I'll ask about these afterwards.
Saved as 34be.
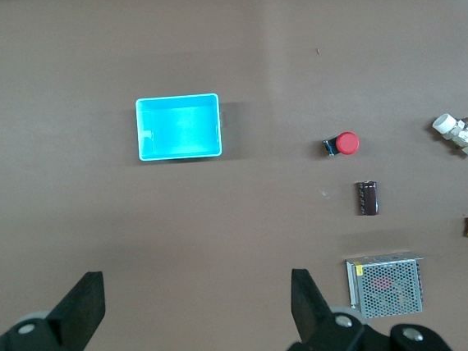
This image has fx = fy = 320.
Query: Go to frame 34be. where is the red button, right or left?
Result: right
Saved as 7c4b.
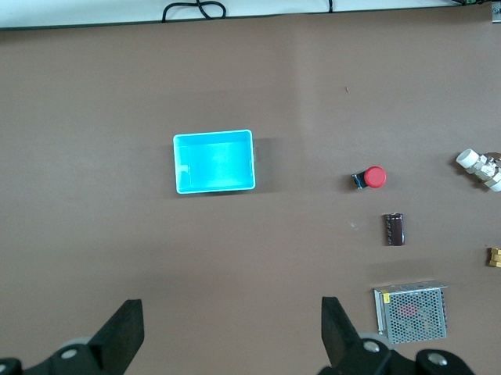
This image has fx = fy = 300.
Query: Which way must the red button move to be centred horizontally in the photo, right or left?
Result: left
